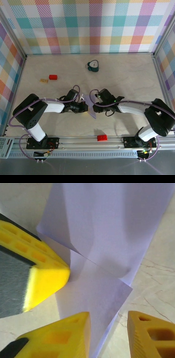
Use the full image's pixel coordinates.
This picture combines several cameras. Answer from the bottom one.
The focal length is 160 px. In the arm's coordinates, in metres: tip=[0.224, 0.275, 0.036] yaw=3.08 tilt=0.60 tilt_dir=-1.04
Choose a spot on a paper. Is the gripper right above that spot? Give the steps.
Paper: at (112, 213)
Where the gripper would land: (121, 308)
Offset right in the picture: about -0.004 m
Offset up in the picture: about 0.068 m
Picture right, in the arm's axes = (cos(yaw), sin(yaw)) = (cos(3.08), sin(3.08)) = (-0.998, 0.062)
Picture up, in the arm's axes = (-sin(yaw), cos(yaw)) = (-0.062, -0.998)
Move = offset right * picture right + offset up * picture up = -0.004 * (-0.998, 0.062) + 0.068 * (-0.062, -0.998) = (0.000, -0.068) m
Target = tip + move = (0.224, 0.275) + (0.000, -0.068) = (0.224, 0.207) m
Length of the move = sqrt(0.000^2 + (-0.068)^2) = 0.068 m
Lined up (within 0.02 m)? 0.068 >= 0.02, so no
